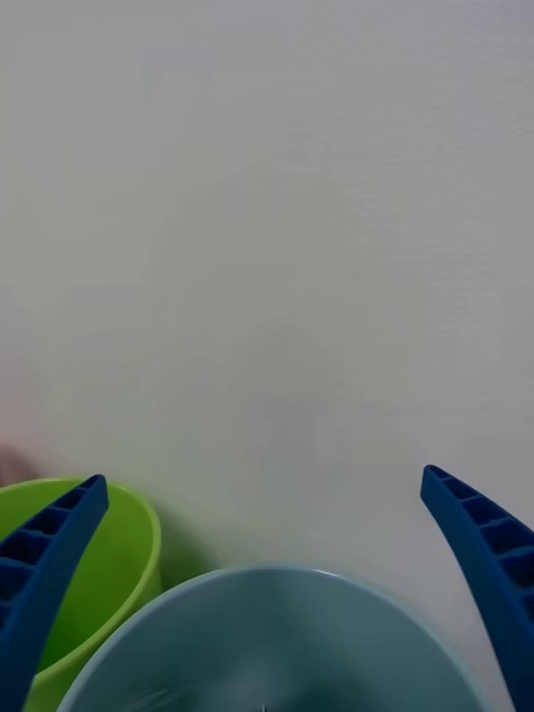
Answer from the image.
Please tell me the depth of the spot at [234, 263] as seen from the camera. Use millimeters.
Estimated at 235 millimeters.
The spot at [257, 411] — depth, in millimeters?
Roughly 256 millimeters.
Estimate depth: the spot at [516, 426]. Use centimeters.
I'd estimate 19.1 centimeters.
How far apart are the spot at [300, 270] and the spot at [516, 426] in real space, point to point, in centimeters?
I get 12.2 centimeters.
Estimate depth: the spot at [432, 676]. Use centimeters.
Maybe 18.8 centimeters.
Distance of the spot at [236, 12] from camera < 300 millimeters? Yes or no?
Yes
